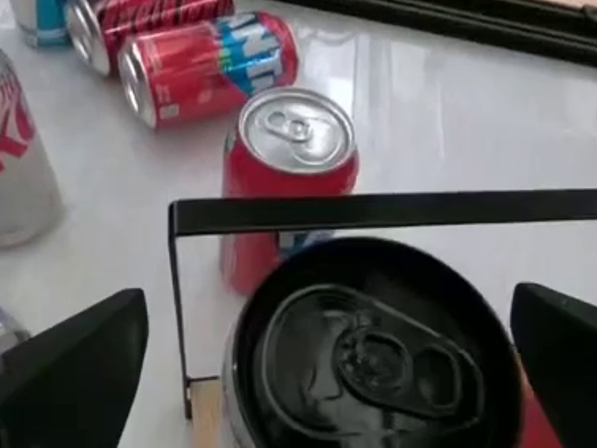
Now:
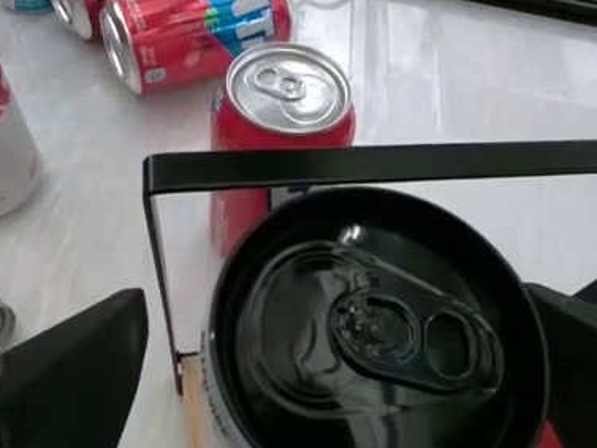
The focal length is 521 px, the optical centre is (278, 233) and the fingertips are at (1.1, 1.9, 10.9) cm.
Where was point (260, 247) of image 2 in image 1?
[274, 289]
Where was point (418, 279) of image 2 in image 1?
[413, 319]
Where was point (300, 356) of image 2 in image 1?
[306, 385]
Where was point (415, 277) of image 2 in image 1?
[410, 318]
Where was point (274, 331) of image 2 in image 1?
[285, 362]
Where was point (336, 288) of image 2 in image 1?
[340, 326]
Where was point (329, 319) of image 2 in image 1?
[334, 353]
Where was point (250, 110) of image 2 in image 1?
[261, 151]
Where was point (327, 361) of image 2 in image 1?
[331, 390]
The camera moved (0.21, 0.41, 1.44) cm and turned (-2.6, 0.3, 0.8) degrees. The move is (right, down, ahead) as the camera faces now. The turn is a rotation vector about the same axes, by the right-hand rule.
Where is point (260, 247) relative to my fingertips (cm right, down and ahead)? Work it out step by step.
Match in image 1: (274, 289)
Lens distortion: small
Corrected for the turn = (274, 289) rotated by (2.6, -0.3, -0.8) degrees = (272, 265)
Disparity in y = 265 - 247 = 18 px
Pixels from centre = 265 - 233 = 32 px
Depth = (focal length * move down - pixels from centre * move ahead) / disparity = (521 * 0.41 - 32 * 1.44) / 18 = (213.61 - 46.08) / 18 = 167.53 / 18 = 9.3 cm
Right of the camera = (x - centre x) * depth / focal length = (260 - 278) * 9.3 / 521 = -0.3 cm
Down from the camera = (y - centre y) * depth / focal length = (247 - 233) * 9.3 / 521 = 0.2 cm
Offset = (right, down, depth) - fingertips = (-0.3, 0.2, 9.3) - (1.1, 1.9, 10.9) = (-1.4, -1.7, -1.6) cm
Between the fingers? no
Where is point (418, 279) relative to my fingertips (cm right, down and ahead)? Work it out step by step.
Match in image 1: (413, 319)
Lens distortion: small
Corrected for the turn = (413, 319) rotated by (2.6, -0.3, -0.8) degrees = (410, 293)
Disparity in y = 293 - 279 = 14 px
Pixels from centre = 293 - 233 = 60 px
Depth = (focal length * move down - pixels from centre * move ahead) / disparity = (521 * 0.41 - 60 * 1.44) / 14 = (213.61 - 86.4) / 14 = 127.21 / 14 = 9.1 cm
Right of the camera = (x - centre x) * depth / focal length = (418 - 278) * 9.1 / 521 = 2.4 cm
Down from the camera = (y - centre y) * depth / focal length = (279 - 233) * 9.1 / 521 = 0.8 cm
Offset = (right, down, depth) - fingertips = (2.4, 0.8, 9.1) - (1.1, 1.9, 10.9) = (1.3, -1.1, -1.8) cm
Between the fingers? maybe
